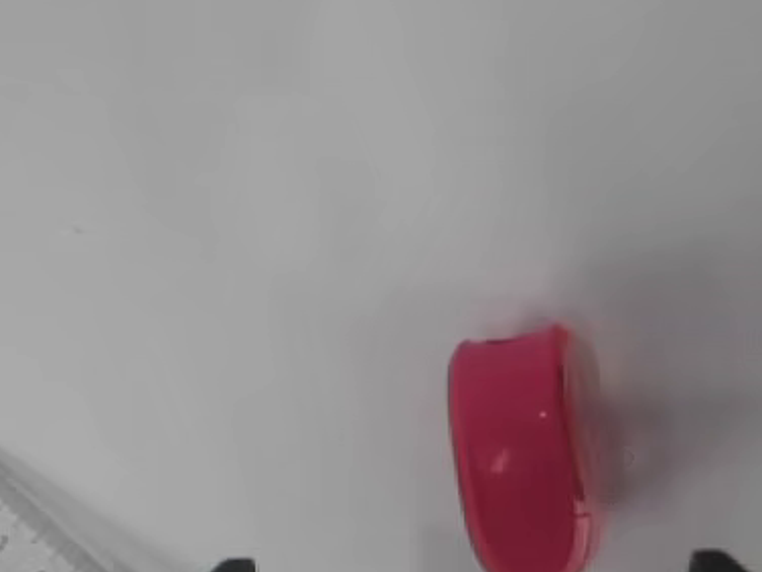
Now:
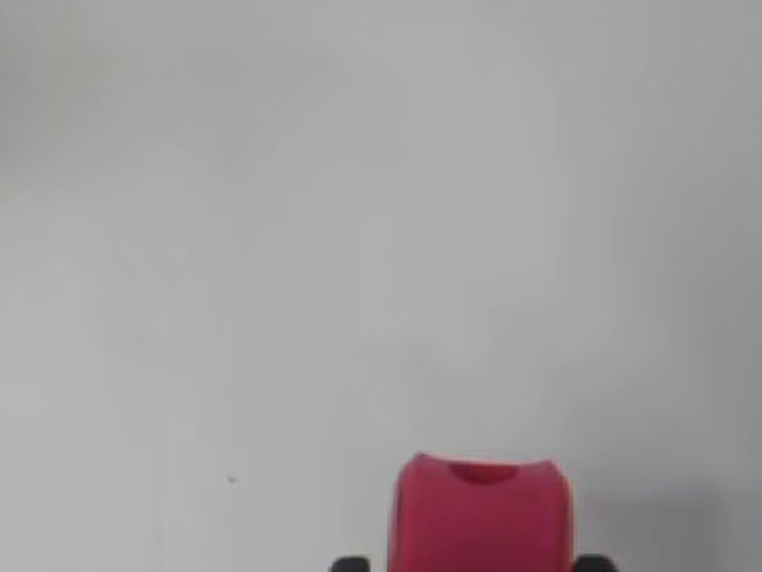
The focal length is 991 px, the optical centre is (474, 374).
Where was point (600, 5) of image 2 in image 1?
out of view
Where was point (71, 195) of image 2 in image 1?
out of view
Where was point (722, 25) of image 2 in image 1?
out of view
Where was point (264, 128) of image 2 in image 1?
out of view
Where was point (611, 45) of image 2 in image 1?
out of view
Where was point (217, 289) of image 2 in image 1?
[59, 5]
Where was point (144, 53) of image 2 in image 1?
out of view
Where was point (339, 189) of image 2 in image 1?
out of view
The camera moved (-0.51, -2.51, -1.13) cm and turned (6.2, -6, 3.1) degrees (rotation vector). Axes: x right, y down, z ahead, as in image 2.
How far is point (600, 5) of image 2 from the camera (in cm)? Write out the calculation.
Match in image 1: out of view, so can't triangulate
Estimated depth: about 17.8 cm
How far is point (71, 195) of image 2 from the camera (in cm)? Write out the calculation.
Match in image 1: out of view, so can't triangulate
Estimated depth: about 21.1 cm
